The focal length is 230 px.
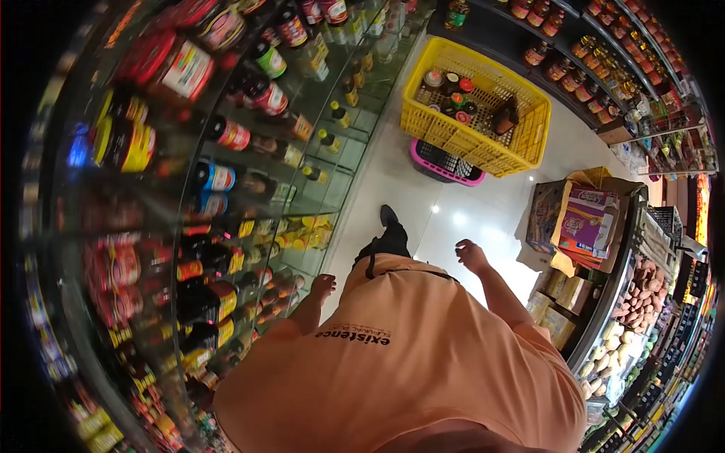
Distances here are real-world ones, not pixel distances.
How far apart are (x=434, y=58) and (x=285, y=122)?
0.717 meters

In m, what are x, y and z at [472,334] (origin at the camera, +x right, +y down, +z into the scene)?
(0.133, 0.135, 0.261)

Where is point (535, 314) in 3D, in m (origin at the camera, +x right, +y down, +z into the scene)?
(1.282, 0.657, 1.386)

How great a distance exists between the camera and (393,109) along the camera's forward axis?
4.877 ft

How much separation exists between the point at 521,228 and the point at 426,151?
0.897 m

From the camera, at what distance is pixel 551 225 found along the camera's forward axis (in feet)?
3.835

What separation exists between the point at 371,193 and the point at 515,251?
3.774ft

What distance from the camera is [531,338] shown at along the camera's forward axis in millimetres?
324

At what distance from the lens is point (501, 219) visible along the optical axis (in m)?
1.610

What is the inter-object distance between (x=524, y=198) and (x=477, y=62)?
1136 millimetres

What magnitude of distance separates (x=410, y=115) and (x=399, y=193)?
73.9 centimetres

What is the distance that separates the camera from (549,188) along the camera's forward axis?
1.245 meters

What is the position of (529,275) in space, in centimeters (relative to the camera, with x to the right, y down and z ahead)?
(124.4, 35.5, 148.9)

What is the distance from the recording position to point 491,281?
1.778ft

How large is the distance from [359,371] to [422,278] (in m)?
0.268

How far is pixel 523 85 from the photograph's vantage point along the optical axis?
0.643 m

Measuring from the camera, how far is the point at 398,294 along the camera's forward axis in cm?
38.4

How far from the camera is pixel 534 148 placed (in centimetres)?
70.3
